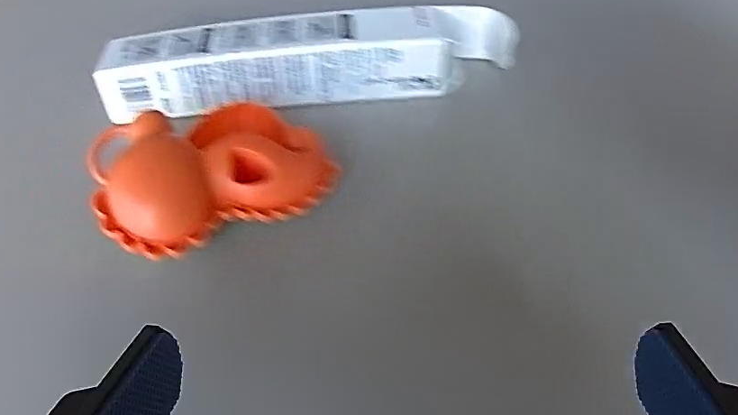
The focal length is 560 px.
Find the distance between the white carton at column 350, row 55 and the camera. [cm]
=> ~20.6 centimeters
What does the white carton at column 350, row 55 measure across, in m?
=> ~0.037 meters
